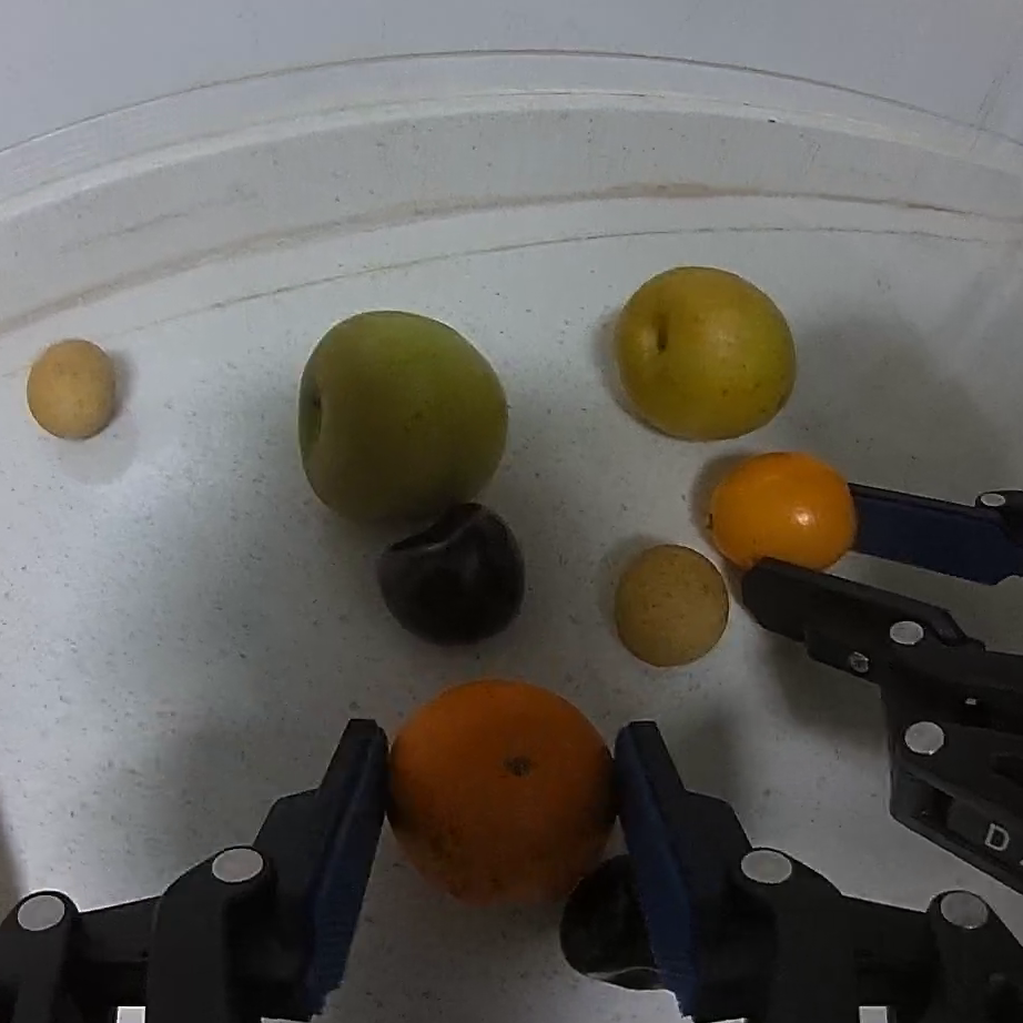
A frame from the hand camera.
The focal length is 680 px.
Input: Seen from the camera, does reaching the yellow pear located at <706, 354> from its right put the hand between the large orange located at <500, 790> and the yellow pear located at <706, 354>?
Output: No.
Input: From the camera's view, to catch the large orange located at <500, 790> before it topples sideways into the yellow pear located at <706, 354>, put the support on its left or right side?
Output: Right.
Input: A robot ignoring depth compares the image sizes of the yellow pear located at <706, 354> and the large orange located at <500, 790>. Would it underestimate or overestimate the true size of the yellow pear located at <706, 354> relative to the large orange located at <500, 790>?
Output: Underestimate.
